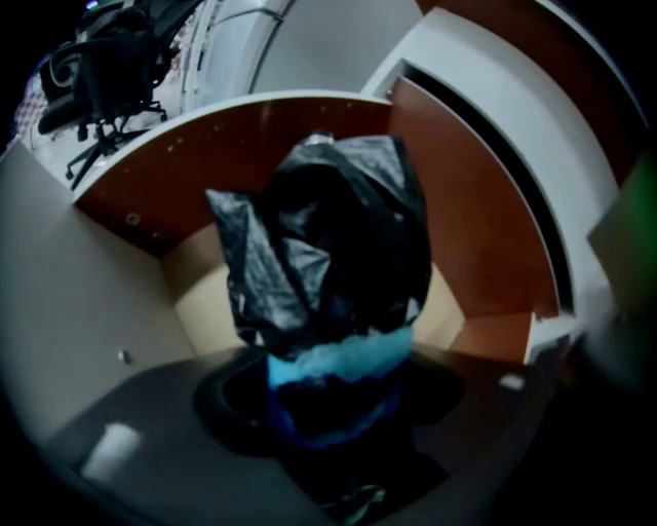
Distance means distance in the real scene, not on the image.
(1) Next, the distance between the spot at 200,188 and the spot at 278,370.
Solution: 137 mm
(2) The spot at 189,280 or the spot at 463,249: which one is nearer the camera?
Solution: The spot at 189,280
(3) depth of the spot at 278,370
Solution: 75 mm
